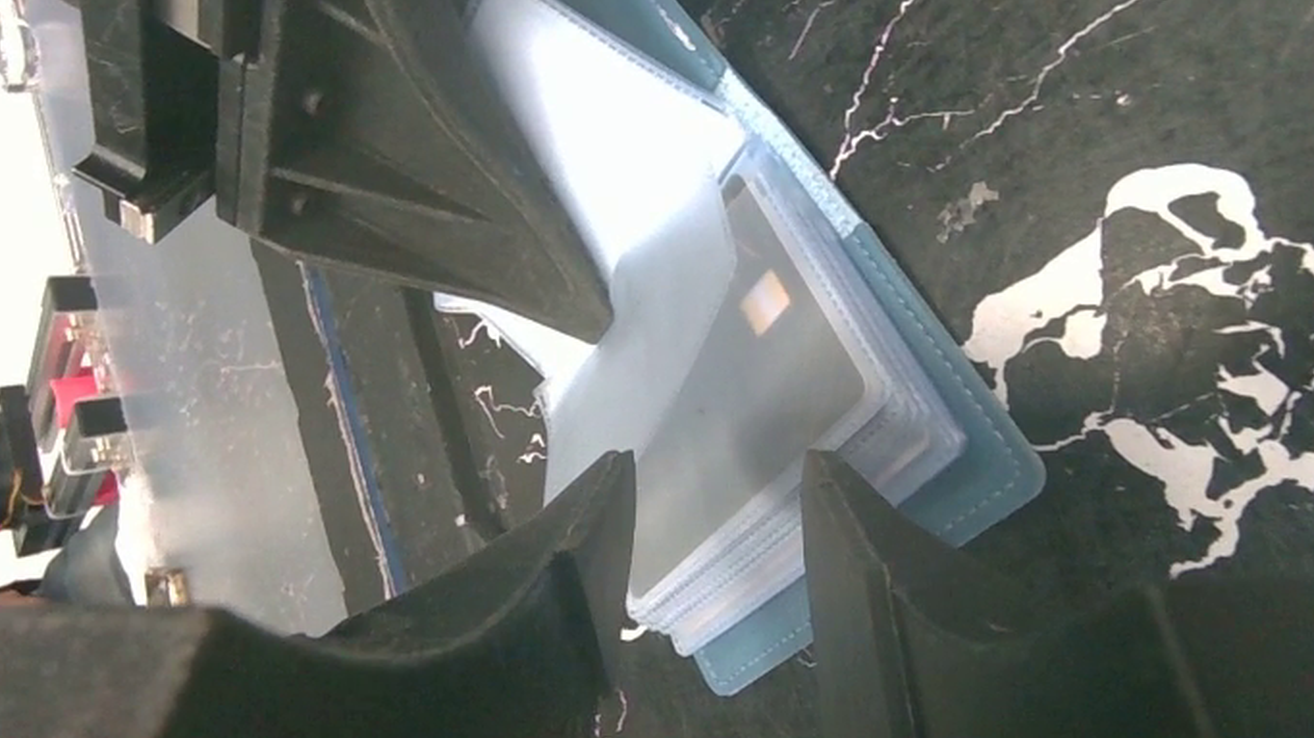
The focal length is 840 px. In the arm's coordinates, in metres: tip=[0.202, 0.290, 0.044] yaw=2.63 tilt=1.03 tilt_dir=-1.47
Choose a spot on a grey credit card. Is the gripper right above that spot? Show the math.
Grey credit card: at (758, 370)
Spot straight below the gripper: (781, 450)
Gap right in the image ≈ -0.007 m
Gap up in the image ≈ 0.014 m
Image right, in the arm's axes = (cos(yaw), sin(yaw)) = (cos(2.63), sin(2.63)) = (-0.872, 0.490)
Image up, in the arm's axes = (-sin(yaw), cos(yaw)) = (-0.490, -0.872)
Move = gap right × image right + gap up × image up = -0.007 × (-0.872, 0.490) + 0.014 × (-0.490, -0.872) = (-0.001, -0.016) m
New position = tip + move = (0.202, 0.290) + (-0.001, -0.016) = (0.201, 0.274) m
Distance to move = √((-0.001)² + (-0.016)²) = 0.016 m
Lined up (within 0.02 m)? 0.016 < 0.02, so yes
